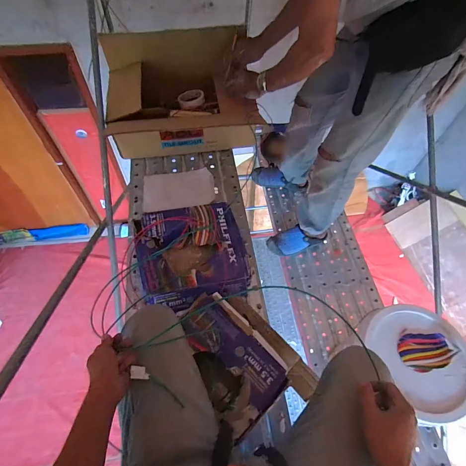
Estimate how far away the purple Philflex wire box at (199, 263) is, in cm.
83.8
